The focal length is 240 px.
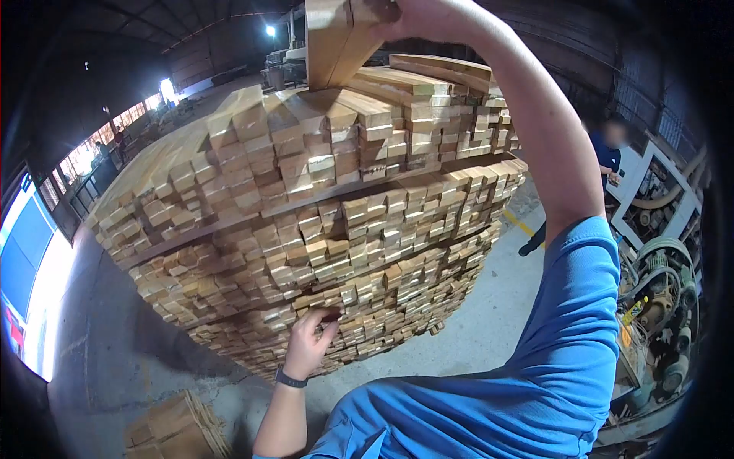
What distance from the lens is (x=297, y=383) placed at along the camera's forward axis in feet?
1.17

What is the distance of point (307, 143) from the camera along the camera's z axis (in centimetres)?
38.0

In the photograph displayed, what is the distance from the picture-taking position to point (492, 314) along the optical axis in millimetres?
1650

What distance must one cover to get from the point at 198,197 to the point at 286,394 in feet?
1.28

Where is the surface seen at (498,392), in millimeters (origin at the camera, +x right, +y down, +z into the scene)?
(142, 154, 173)

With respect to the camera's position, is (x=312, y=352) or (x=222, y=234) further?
(x=222, y=234)

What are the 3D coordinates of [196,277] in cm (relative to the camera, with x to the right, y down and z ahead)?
(-41.9, 9.2, 49.1)

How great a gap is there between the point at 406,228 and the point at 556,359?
52.0cm

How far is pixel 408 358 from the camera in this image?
1.48m

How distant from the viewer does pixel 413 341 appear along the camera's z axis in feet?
5.16

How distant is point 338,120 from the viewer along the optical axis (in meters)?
0.36

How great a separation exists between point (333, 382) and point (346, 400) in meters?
1.15

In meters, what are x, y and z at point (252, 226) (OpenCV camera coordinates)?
(-0.232, -0.034, 0.471)

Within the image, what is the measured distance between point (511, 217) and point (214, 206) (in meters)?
2.92

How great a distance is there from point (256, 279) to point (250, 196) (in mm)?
251

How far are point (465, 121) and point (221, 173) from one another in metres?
0.54

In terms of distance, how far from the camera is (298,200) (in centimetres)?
44.9

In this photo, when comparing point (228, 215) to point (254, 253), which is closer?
point (228, 215)

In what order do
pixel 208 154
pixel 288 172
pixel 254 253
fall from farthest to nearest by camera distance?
pixel 254 253 > pixel 288 172 > pixel 208 154

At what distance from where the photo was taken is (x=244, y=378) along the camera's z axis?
1.42 meters

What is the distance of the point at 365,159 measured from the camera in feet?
1.42

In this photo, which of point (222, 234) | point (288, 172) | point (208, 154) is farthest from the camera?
point (222, 234)
